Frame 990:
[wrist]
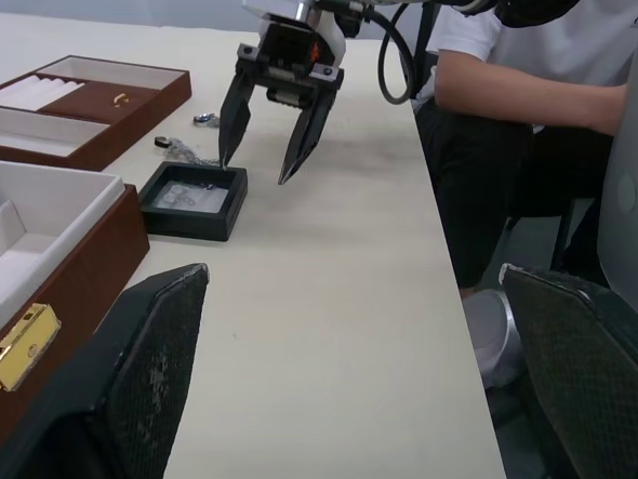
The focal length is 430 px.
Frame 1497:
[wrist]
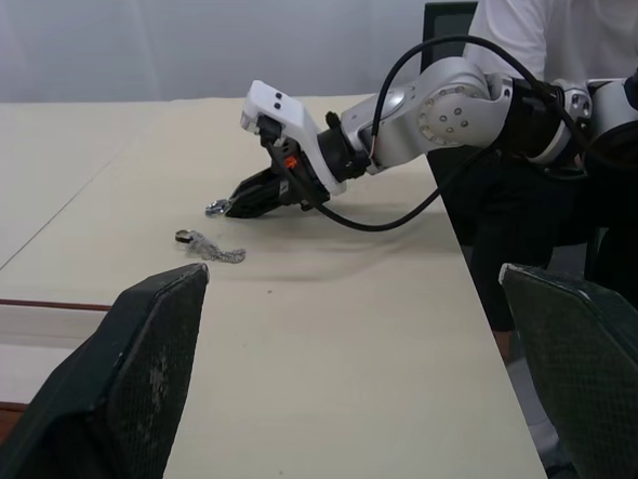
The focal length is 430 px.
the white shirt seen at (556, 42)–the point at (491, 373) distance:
769 millimeters.
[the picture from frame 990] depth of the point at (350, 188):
348 millimeters.
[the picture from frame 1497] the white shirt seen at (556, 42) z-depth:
781 millimeters.
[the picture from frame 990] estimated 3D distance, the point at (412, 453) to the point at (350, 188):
212 millimeters.
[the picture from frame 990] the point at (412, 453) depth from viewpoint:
186 millimeters.
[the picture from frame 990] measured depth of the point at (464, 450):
189 millimeters.
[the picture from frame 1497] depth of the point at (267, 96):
338 millimeters.
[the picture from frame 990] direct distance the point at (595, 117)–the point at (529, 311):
715 millimeters.
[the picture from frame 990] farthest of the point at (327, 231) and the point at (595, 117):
The point at (595, 117).
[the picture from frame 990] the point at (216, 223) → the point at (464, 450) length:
197 millimeters.
